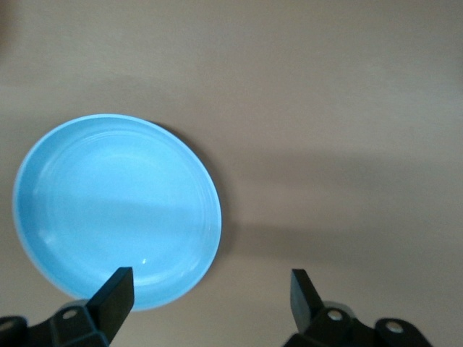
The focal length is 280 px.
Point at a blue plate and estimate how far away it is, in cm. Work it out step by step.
Position in the image: (115, 210)
Edges: (14, 188), (221, 233)
Apparent span = √((221 − 14)² + (233 − 188)²) = 212 px
Physical span ≈ 20.0 cm
Depth = focal length × physical span / apparent span = 280 × 20.0 / 212 = 26.4 cm
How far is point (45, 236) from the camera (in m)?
0.284
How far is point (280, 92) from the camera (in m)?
0.260
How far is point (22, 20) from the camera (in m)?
0.251
